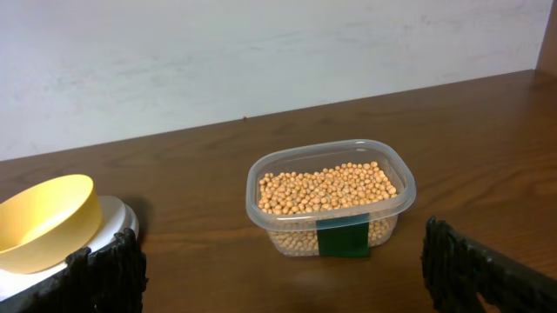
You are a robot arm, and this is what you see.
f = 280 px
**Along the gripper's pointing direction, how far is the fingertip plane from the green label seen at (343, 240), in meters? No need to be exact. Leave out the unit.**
0.13

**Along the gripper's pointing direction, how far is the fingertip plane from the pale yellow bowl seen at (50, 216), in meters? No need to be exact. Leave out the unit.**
0.20

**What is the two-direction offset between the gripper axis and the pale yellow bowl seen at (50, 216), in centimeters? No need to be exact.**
27 left, 14 down

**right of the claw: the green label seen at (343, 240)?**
yes

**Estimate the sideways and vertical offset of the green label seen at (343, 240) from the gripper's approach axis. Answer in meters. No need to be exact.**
0.06 right, 0.11 down

